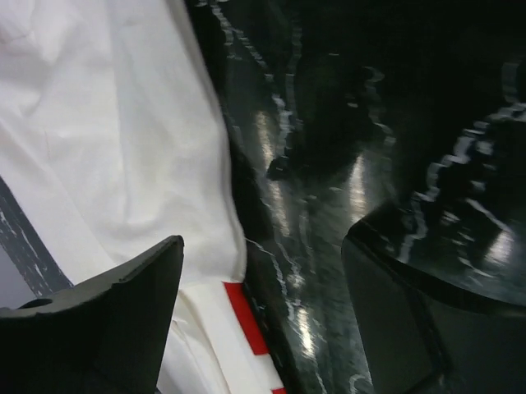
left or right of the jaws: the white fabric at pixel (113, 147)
Left.
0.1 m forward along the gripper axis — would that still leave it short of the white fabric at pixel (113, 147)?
No.
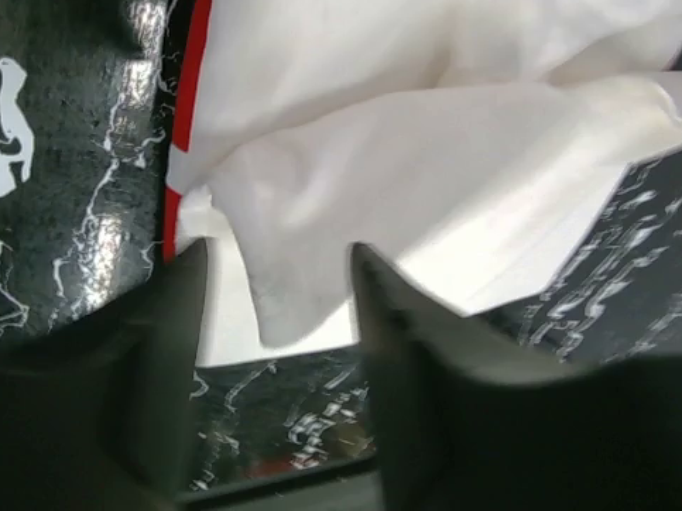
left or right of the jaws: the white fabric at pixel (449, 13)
Right.
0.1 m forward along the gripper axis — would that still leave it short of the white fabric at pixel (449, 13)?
No.
